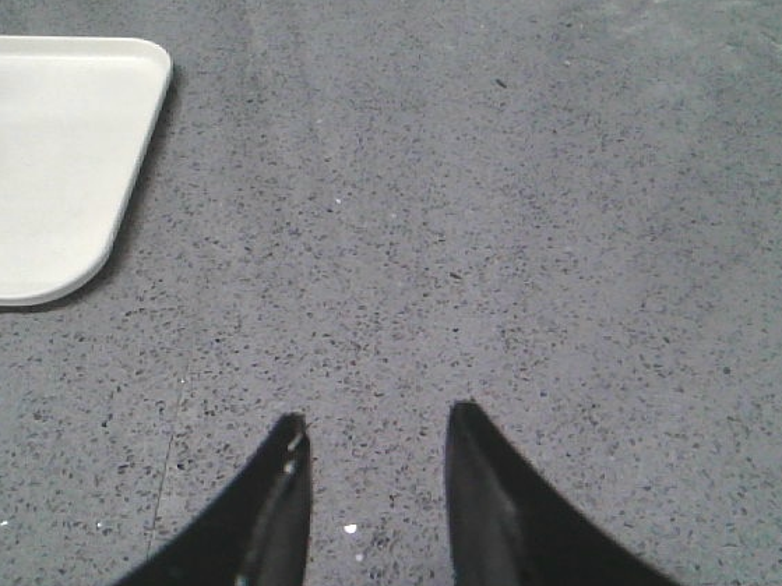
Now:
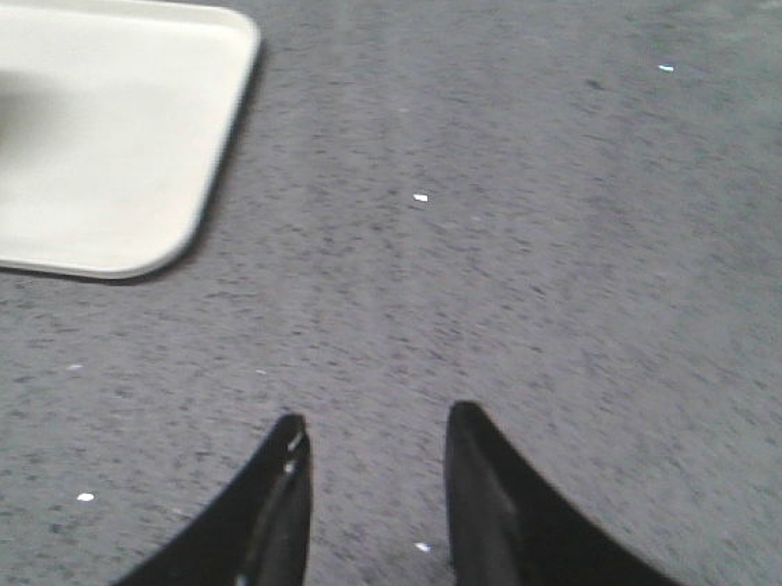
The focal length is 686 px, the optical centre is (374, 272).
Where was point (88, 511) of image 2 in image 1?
[6, 536]
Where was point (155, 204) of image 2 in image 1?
[71, 230]
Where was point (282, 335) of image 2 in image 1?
[204, 343]
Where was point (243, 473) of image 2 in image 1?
on the gripper
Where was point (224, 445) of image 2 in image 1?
[145, 456]
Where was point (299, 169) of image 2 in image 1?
[216, 184]
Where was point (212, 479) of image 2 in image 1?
[135, 490]
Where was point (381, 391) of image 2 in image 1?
[305, 387]
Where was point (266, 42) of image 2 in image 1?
[180, 68]
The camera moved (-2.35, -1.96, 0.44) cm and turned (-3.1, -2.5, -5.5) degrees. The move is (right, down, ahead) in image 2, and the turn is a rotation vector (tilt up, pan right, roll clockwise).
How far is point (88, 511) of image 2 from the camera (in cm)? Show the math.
Same point in image 1: (6, 536)
Lens distortion: small
Corrected for the turn = (6, 536) rotated by (3.1, 2.5, 5.5) degrees = (29, 456)
Shift in x = 29 − 88 = -59 px
Pixels from centre = 29 − 374 = -345 px
Depth = (focal length × move right − pixels from centre × move ahead) ÷ shift = (686 × (-2.35) − (-345) × 0.44) ÷ (-59) = (-1612.1 − (-151.8)) ÷ (-59) = -1460.3 ÷ (-59) = 24.8 cm
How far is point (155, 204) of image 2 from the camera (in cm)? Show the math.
Same point in image 1: (71, 230)
Lens distortion: small
Corrected for the turn = (71, 230) rotated by (3.1, 2.5, 5.5) degrees = (112, 167)
Shift in x = 112 − 155 = -43 px
Pixels from centre = 112 − 374 = -262 px
Depth = (focal length × move right − pixels from centre × move ahead) ÷ shift = (686 × (-2.35) − (-262) × 0.44) ÷ (-43) = (-1612.1 − (-115.28)) ÷ (-43) = -1496.82 ÷ (-43) = 34.8 cm
